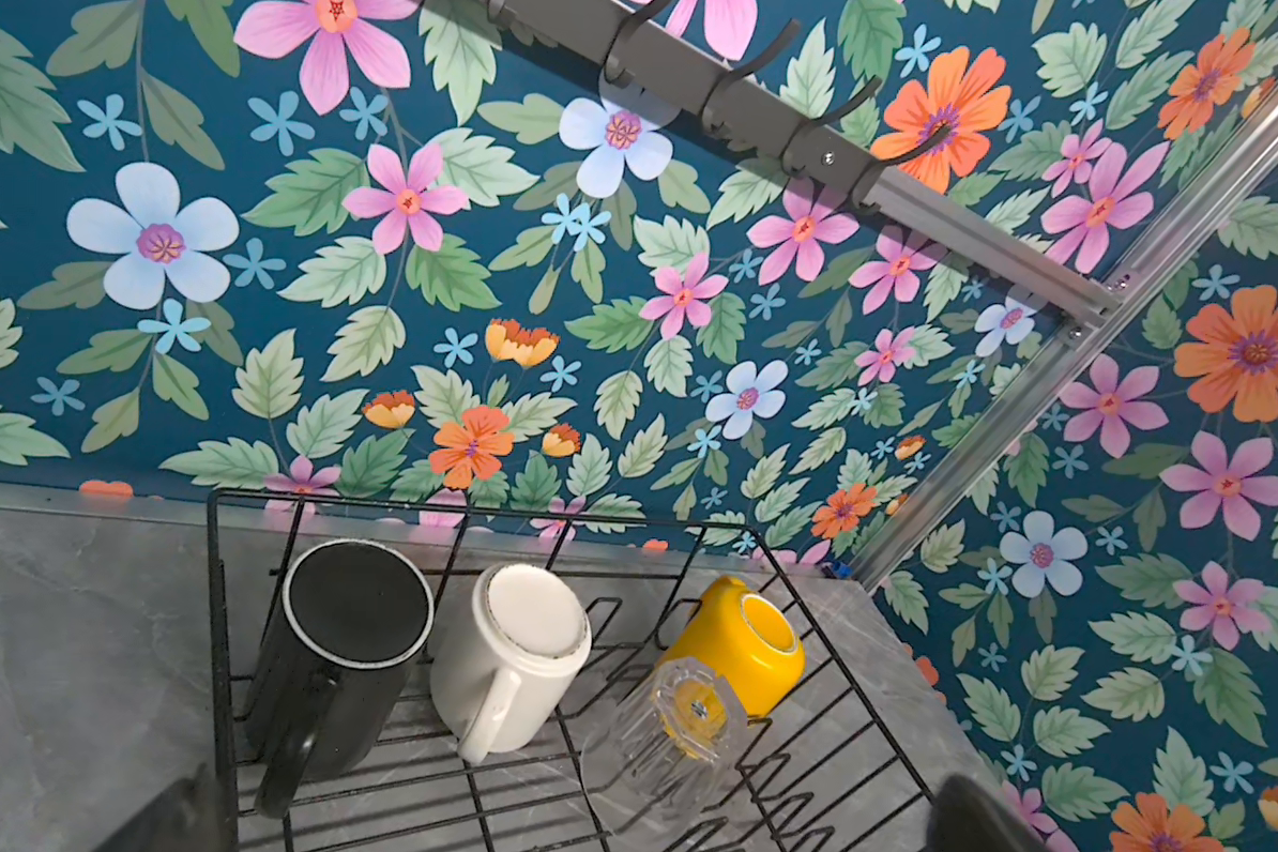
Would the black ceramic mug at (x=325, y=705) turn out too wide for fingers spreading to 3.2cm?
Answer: yes
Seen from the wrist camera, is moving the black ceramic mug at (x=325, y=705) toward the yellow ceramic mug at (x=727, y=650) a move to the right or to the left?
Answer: right
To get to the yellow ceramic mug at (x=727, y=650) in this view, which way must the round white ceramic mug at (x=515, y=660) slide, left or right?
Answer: right
